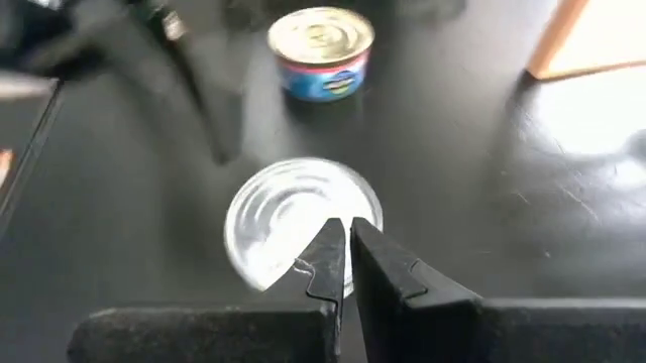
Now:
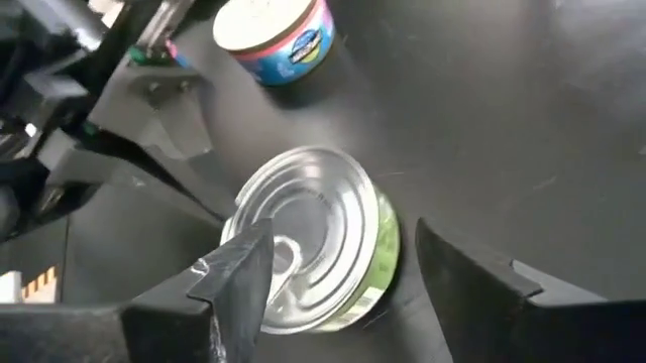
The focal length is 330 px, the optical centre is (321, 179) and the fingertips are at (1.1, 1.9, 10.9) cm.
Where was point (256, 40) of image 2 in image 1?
[306, 59]
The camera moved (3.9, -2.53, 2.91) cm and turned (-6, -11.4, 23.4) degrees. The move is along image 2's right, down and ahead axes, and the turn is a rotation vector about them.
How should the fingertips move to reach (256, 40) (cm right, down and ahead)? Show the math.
In image 1: (306, 59)
Lens distortion: small
Without the rotation = (306, 59) rotated by (6, 11.4, -23.4) degrees = (315, 23)
Disparity in x = 315 - 256 = 59 px
Pixels from centre = 315 - 321 = -6 px
Depth = (focal length × move right - pixels from centre × move ahead) / disparity = (330 × 3.9 - (-6) × 2.91) / 59 = (1287 - (-17.46)) / 59 = 1304.46 / 59 = 22.1 cm
Right of the camera = (x - centre x) × depth / focal length = (256 - 321) × 22.1 / 330 = -4.4 cm
Down from the camera = (y - centre y) × depth / focal length = (40 - 179) × 22.1 / 330 = -9.3 cm
From the fingertips = (right, down, depth) - fingertips = (-4.4, -9.3, 22.1) - (1.1, 1.9, 10.9) = (-5.5, -11.2, 11.2) cm
Is that point where the fingertips would close? no
